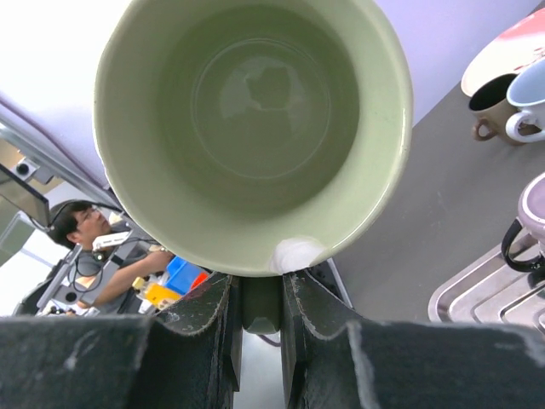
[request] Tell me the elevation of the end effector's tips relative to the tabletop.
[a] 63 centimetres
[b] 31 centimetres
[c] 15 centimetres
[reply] b
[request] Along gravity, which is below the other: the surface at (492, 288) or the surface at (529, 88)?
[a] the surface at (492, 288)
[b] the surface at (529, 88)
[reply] a
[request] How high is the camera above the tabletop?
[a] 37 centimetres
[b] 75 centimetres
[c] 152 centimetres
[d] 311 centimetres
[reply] a
